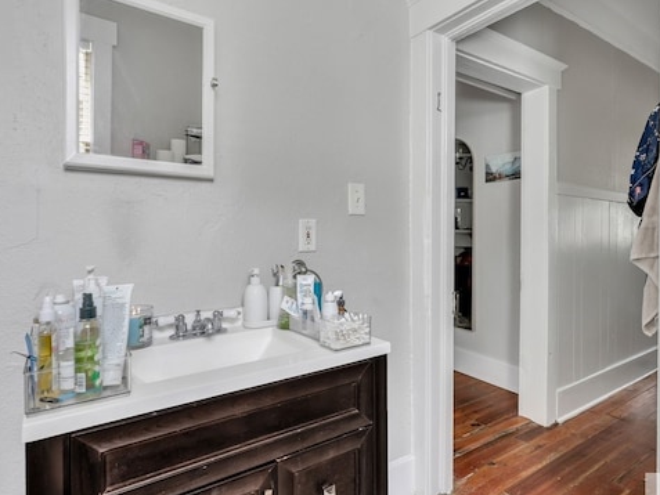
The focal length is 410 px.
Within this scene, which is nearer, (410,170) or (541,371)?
(410,170)

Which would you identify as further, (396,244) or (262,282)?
(396,244)

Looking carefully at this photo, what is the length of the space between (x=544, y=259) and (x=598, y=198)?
2.31 feet

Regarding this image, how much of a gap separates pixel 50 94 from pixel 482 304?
2.88m

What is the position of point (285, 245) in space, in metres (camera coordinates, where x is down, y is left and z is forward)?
(-0.01, 0.15, 1.44)

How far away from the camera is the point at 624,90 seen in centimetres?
273

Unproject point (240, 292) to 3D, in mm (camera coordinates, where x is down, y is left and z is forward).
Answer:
(145, 291, 1356)

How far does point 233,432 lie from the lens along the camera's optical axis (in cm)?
93

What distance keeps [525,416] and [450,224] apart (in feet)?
4.87

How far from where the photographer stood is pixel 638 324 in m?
2.97

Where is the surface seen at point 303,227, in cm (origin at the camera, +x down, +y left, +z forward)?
(-7, 9, 148)

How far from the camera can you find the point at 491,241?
3008mm

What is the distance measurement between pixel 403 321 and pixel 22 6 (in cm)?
157

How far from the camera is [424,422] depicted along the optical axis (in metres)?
1.71

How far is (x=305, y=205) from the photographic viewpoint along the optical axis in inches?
58.4

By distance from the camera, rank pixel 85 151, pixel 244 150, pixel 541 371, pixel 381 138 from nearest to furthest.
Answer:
1. pixel 85 151
2. pixel 244 150
3. pixel 381 138
4. pixel 541 371

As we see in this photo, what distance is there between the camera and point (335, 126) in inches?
60.9

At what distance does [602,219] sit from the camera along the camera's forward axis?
2.61m

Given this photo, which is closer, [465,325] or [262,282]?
[262,282]

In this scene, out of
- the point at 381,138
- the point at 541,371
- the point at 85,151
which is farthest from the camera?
the point at 541,371

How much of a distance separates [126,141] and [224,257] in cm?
43

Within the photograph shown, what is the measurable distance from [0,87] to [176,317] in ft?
2.33

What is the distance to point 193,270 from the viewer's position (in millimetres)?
1271
